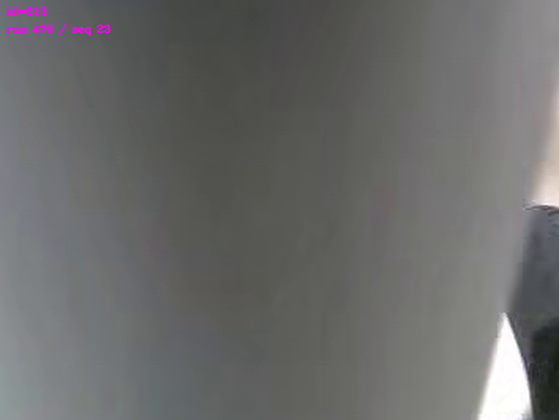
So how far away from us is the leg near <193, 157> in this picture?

1.8 inches

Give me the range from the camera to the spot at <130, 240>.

1.9 inches

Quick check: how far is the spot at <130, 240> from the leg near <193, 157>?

0.3 inches

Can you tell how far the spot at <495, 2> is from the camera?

1.9 inches

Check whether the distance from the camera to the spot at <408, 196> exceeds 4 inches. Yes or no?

No

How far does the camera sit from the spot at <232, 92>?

1.7 inches

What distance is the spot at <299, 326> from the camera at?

2.1 inches

